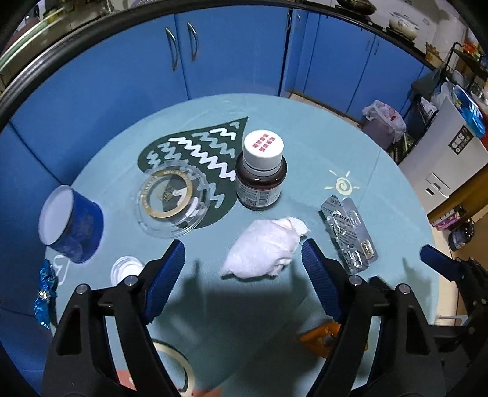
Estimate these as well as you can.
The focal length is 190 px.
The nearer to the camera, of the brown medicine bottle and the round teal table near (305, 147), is the brown medicine bottle.
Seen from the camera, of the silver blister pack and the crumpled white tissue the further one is the silver blister pack.
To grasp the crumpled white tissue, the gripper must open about 4.3 centimetres.
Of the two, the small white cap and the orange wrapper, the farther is the small white cap.
